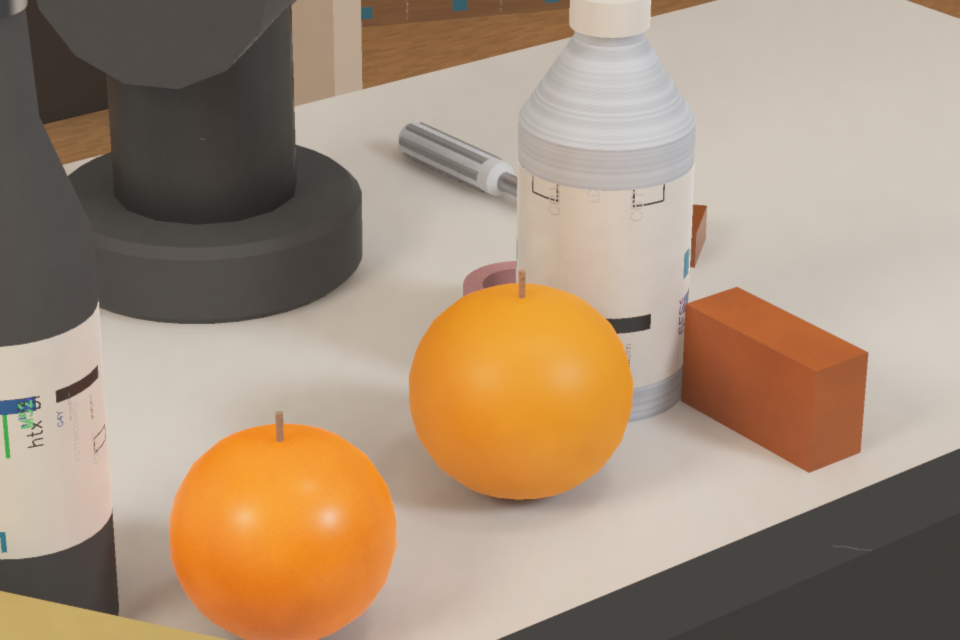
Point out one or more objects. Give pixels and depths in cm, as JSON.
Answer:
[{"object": "screwdriver", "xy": [457, 159], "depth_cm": 117.5}, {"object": "block", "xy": [774, 378], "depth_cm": 93.0}]

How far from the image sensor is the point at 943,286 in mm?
1079

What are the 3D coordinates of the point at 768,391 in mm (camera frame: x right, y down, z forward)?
(108, 27, 935)

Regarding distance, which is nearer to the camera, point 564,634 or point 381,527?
point 564,634

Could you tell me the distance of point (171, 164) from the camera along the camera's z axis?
103.9cm

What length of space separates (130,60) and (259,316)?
0.121 meters

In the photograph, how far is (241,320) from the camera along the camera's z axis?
104.4 centimetres

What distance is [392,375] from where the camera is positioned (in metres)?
1.000

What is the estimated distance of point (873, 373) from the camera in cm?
100.3

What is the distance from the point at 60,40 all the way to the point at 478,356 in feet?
8.766

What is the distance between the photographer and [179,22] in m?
0.992

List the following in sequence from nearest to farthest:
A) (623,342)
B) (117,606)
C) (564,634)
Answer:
(564,634) → (117,606) → (623,342)

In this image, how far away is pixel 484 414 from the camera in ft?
2.847

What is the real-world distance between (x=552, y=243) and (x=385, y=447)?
0.100 meters

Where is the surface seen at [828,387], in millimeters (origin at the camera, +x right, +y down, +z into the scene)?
(128, 25, 917)

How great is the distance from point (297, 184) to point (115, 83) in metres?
0.095

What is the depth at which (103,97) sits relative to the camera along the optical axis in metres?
3.523

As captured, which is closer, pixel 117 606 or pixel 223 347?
pixel 117 606
